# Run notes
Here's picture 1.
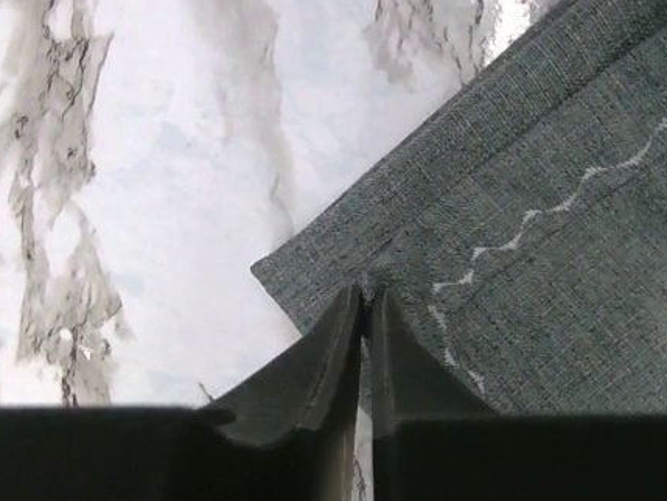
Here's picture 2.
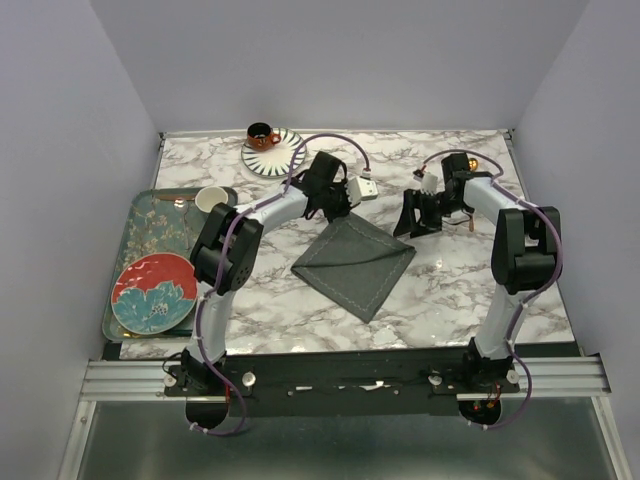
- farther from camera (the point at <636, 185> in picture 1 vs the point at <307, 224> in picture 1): the point at <307, 224> in picture 1
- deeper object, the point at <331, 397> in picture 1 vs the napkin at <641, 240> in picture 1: the napkin at <641, 240> in picture 1
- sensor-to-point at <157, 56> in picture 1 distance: 20.0 centimetres
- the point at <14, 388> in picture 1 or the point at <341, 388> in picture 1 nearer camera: the point at <341, 388> in picture 1
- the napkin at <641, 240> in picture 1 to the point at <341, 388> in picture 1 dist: 11.1 centimetres
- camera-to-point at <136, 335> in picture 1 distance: 21.4 centimetres
